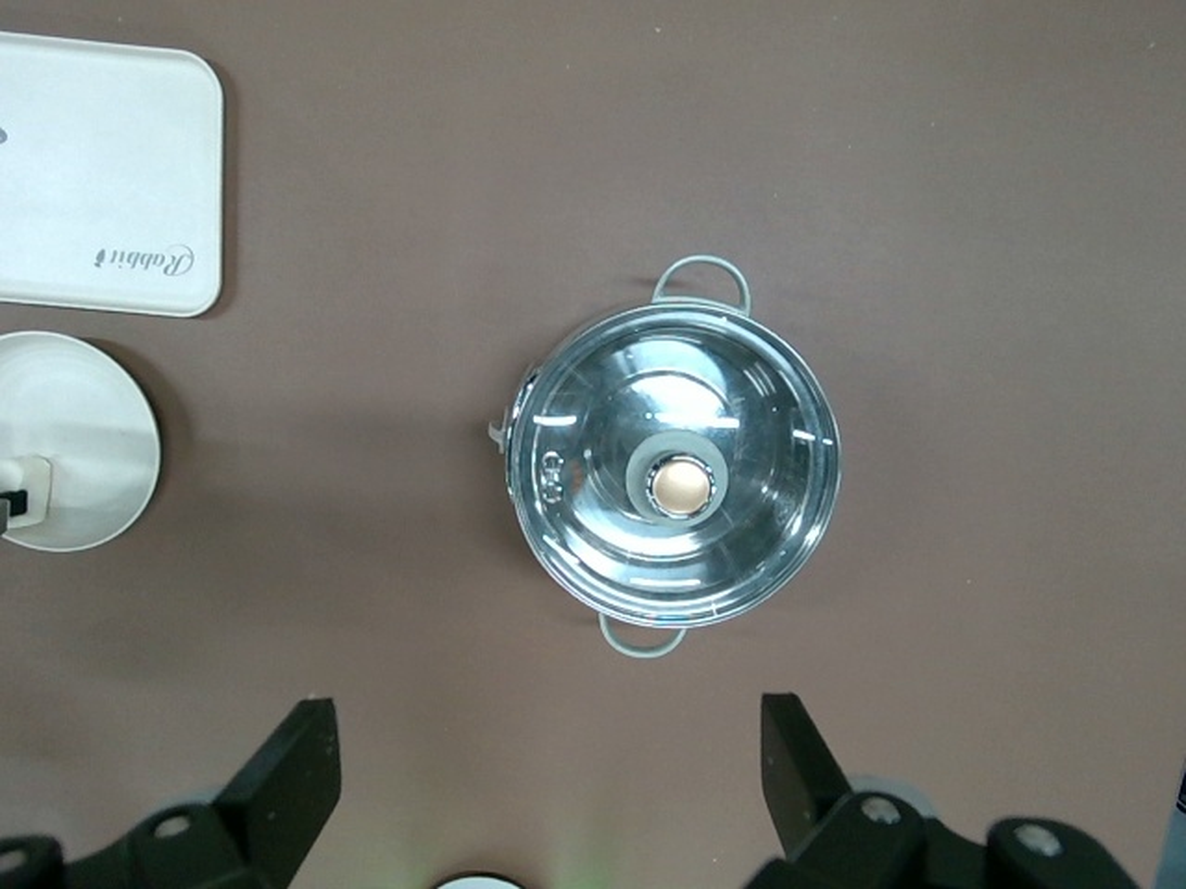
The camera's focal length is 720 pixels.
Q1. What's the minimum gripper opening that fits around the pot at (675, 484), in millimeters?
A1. The pot at (675, 484): about 237 millimeters.

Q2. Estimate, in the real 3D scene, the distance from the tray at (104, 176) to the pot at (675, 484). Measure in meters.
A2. Just about 0.565 meters.

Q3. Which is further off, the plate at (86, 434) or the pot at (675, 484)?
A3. The plate is deeper.

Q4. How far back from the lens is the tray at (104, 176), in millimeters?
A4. It's about 617 millimeters away.

